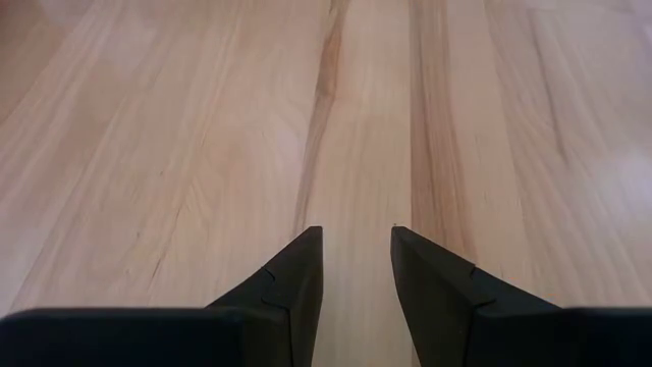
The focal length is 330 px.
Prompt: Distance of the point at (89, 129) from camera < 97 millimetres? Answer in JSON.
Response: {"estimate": false}

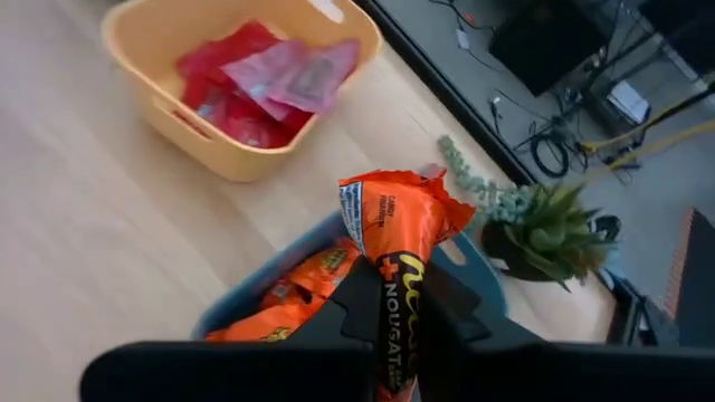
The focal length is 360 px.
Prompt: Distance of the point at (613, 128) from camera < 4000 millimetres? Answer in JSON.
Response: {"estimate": true}

